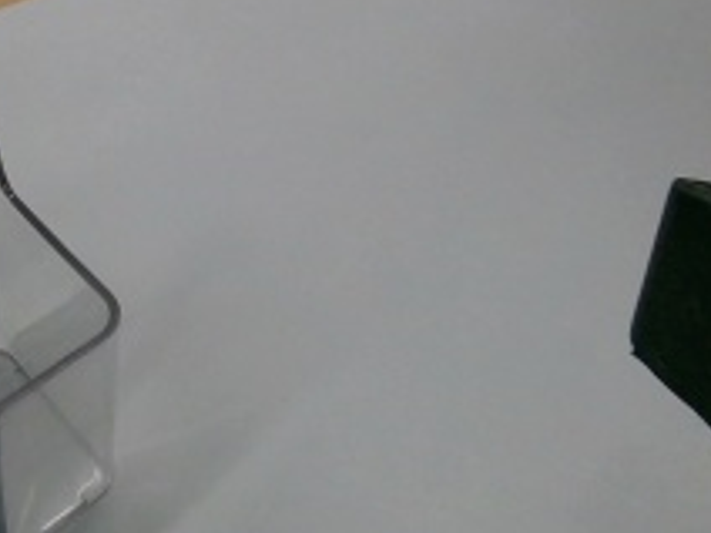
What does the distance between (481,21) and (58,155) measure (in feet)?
0.775

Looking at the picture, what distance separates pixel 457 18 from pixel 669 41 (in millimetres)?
122

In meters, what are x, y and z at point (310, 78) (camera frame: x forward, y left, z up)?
(0.334, 0.022, 0.086)

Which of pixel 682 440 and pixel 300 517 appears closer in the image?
pixel 300 517

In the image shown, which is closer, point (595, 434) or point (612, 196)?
point (595, 434)

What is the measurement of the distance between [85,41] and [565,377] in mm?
241

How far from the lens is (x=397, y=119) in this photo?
331mm

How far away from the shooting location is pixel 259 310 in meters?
0.250

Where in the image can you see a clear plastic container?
(28, 420)

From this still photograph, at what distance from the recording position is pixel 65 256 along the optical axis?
140mm

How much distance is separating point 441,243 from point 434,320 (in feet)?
0.123

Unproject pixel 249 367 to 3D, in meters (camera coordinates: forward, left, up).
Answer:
(0.235, 0.035, -0.033)

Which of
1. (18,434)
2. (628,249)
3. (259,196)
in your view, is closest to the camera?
(18,434)

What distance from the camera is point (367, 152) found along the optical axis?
31.3 cm

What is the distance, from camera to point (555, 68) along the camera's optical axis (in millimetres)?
385

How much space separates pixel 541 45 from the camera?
0.395 meters

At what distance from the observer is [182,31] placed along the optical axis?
331 millimetres

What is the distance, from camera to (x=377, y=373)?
24.7cm
